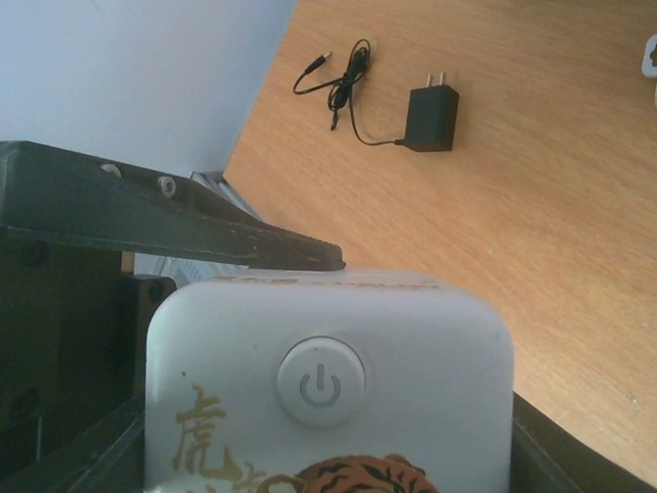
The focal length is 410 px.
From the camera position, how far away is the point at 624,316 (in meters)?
0.251

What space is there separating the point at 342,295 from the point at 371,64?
393 millimetres

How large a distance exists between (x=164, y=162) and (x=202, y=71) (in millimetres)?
139

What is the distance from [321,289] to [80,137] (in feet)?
1.773

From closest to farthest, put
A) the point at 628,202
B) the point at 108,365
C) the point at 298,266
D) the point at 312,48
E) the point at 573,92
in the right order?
1. the point at 298,266
2. the point at 108,365
3. the point at 628,202
4. the point at 573,92
5. the point at 312,48

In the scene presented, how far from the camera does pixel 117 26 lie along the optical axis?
0.446 metres

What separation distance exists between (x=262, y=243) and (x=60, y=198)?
4.6 centimetres

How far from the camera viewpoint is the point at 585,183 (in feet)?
0.890

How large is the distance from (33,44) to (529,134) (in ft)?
1.585

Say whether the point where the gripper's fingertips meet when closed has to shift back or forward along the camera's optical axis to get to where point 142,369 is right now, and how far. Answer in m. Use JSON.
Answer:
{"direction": "forward", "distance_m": 0.042}

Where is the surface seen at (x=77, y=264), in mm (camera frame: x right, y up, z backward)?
(-71, -6, -115)

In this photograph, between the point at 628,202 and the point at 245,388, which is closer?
the point at 245,388

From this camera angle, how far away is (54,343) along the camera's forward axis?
0.110 metres

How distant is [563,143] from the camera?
0.282 m

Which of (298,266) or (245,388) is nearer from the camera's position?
(245,388)

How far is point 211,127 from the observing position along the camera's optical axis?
1.914 feet

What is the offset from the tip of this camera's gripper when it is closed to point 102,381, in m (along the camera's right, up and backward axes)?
(-0.072, -0.010, -0.032)

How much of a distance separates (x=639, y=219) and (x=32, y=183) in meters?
0.307

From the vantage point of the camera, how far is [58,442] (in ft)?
0.388

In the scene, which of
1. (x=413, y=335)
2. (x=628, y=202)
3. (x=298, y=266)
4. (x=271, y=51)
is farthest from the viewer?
(x=271, y=51)

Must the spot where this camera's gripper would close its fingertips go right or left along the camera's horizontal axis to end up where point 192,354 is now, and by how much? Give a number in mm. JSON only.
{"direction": "left", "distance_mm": 20}

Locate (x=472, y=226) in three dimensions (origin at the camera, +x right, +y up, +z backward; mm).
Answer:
(117, 14, -322)

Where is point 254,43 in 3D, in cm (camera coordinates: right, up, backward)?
(-9.7, 27.0, -54.3)

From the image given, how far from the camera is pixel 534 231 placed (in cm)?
29.1

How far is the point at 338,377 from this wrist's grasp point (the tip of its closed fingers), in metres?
0.041

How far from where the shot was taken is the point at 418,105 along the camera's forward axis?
33.5cm
